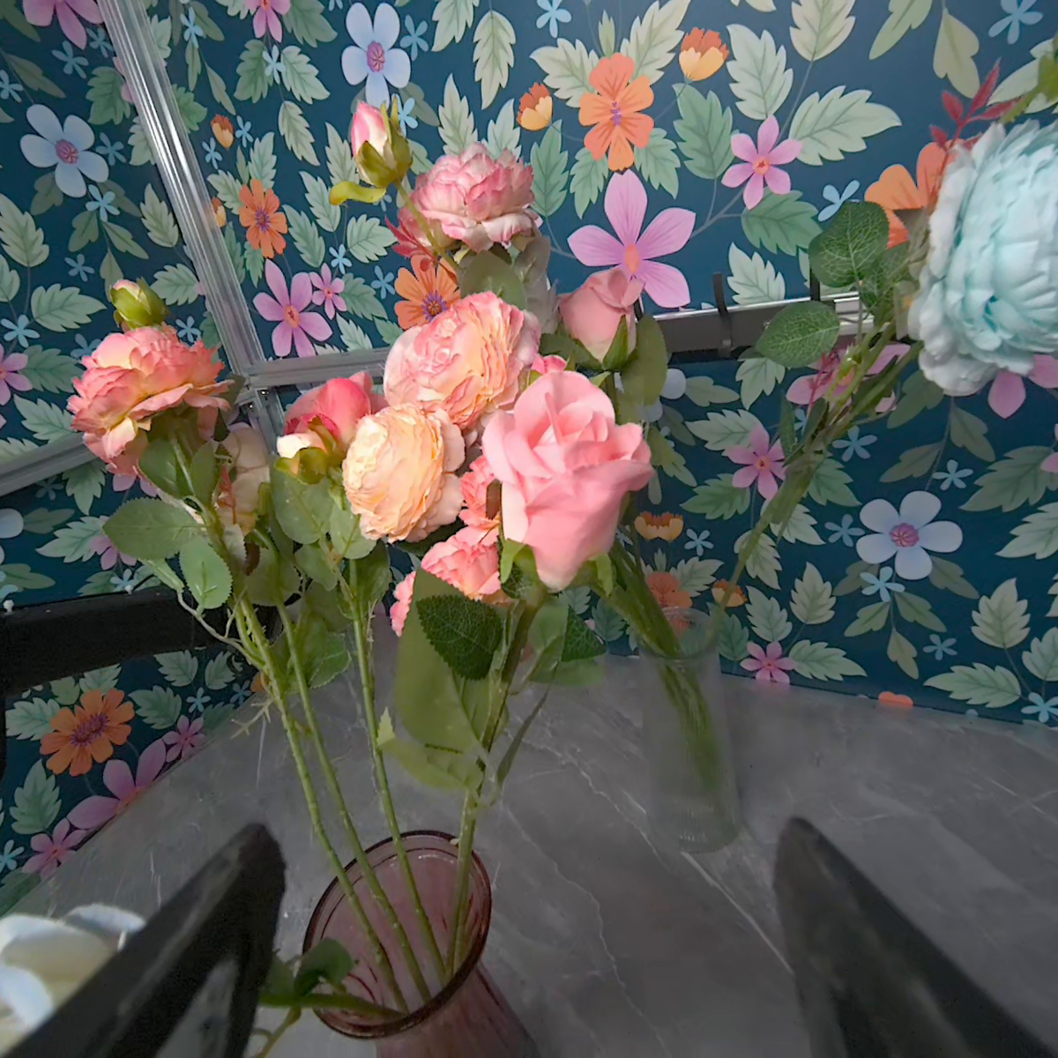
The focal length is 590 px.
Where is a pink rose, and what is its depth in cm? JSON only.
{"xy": [566, 460], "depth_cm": 17.4}
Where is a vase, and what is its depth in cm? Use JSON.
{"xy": [466, 1023], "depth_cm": 30.0}
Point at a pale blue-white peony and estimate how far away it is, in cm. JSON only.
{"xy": [1042, 240], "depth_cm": 18.1}
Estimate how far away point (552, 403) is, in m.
0.196
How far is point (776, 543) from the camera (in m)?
0.652
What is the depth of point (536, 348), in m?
0.310
